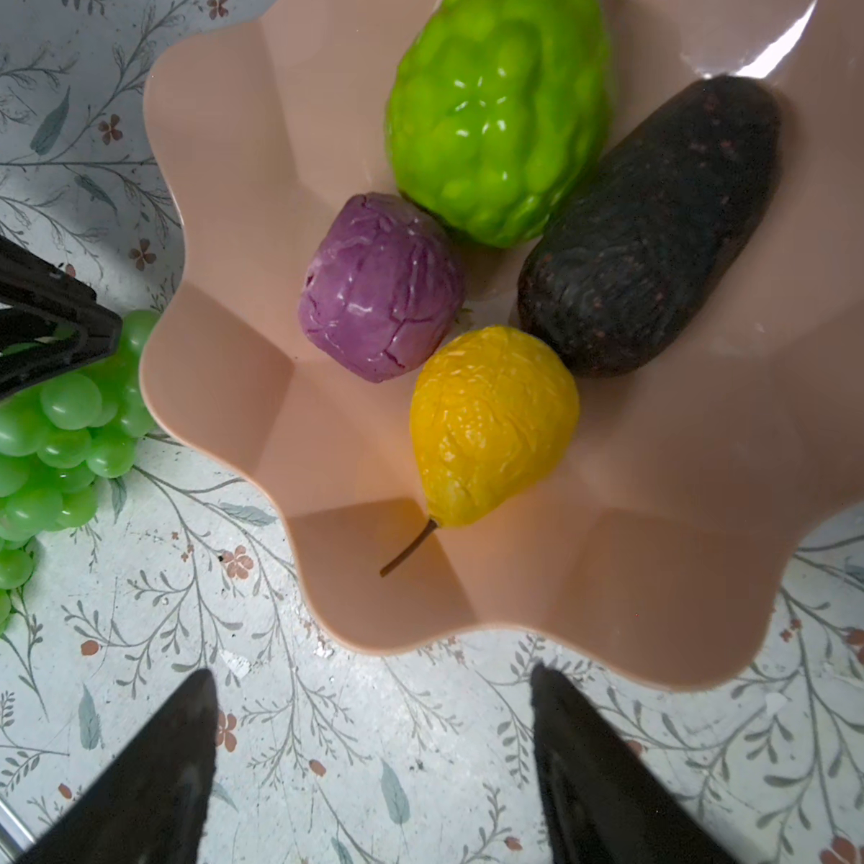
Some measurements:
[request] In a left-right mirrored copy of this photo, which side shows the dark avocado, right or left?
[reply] left
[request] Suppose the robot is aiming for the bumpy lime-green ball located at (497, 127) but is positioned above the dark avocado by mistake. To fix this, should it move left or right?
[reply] left
